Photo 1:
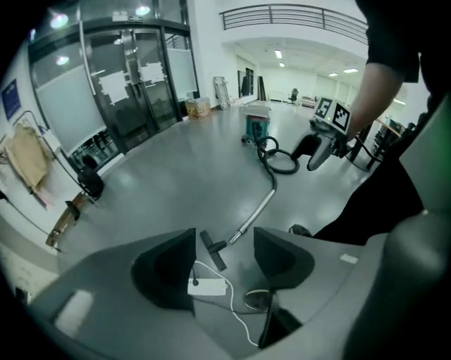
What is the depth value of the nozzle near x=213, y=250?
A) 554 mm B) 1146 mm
A) 554 mm
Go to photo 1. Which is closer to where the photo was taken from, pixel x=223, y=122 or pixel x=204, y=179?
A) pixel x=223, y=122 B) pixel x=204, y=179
B) pixel x=204, y=179
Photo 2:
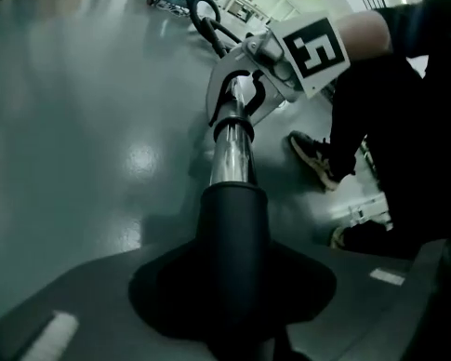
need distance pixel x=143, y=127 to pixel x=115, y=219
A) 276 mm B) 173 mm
B) 173 mm
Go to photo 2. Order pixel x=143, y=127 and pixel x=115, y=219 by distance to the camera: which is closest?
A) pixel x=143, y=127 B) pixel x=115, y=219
B) pixel x=115, y=219
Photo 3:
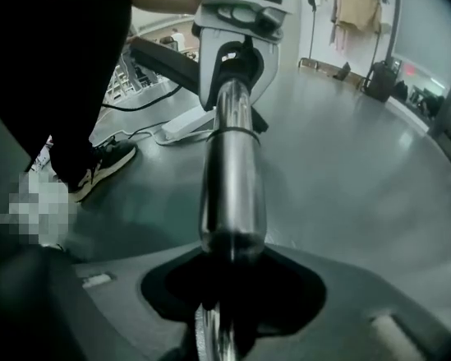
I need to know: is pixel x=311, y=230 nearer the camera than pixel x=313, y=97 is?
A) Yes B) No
A) Yes
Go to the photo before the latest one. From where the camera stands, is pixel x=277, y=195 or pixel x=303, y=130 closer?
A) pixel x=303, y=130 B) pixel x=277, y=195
B) pixel x=277, y=195
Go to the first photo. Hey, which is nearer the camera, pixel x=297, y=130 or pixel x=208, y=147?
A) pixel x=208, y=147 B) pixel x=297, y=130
A) pixel x=208, y=147
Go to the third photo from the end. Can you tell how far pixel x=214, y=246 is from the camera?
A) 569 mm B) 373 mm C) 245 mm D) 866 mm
A) 569 mm
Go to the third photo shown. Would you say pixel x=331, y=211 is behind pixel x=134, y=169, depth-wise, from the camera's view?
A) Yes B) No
B) No
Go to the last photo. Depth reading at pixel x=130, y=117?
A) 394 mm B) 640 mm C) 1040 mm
B) 640 mm
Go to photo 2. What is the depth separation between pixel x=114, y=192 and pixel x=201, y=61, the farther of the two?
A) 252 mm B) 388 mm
A) 252 mm
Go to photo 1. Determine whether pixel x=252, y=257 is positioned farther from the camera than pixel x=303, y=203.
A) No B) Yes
A) No
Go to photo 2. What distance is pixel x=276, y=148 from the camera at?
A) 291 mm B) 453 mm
B) 453 mm
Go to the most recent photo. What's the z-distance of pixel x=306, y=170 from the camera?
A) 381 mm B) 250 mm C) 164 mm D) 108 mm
B) 250 mm
